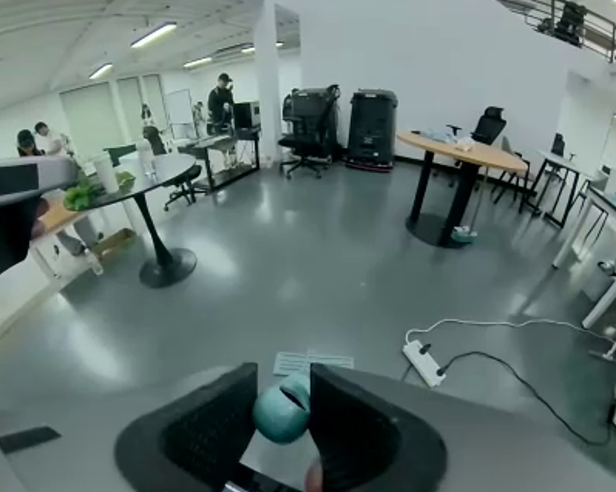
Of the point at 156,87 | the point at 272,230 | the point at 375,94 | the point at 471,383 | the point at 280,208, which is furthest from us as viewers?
the point at 156,87

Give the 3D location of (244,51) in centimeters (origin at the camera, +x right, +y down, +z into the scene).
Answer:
(-136.4, -441.3, 427.5)

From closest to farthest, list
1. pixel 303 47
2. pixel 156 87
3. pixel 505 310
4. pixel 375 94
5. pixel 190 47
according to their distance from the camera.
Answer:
pixel 505 310 < pixel 375 94 < pixel 303 47 < pixel 190 47 < pixel 156 87

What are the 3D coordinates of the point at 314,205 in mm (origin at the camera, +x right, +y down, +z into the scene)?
(61, -389, 2243)

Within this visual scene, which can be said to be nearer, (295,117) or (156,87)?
(295,117)

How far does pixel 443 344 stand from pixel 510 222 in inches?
80.82

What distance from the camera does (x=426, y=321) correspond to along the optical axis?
3.846ft

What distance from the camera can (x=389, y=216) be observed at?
2099mm

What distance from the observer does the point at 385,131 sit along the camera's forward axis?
2.78 meters

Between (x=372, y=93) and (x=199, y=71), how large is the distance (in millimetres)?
5116

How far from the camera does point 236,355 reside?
3.298 ft

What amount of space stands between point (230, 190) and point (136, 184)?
168.7 centimetres

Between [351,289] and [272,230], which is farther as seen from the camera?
[272,230]

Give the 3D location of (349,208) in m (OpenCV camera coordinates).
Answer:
(0.398, -0.352, 2.198)

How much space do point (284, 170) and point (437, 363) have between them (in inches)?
109.43

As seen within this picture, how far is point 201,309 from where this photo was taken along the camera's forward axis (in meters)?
1.22

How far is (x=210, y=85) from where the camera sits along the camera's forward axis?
509.5 centimetres

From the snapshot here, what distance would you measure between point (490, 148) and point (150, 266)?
2.79 m

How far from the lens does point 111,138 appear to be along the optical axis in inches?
169.31

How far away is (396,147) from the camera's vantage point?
3.44 m

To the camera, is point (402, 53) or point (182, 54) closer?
point (402, 53)

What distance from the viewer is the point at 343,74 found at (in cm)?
305.9

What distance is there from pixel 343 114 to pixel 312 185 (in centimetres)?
164.1
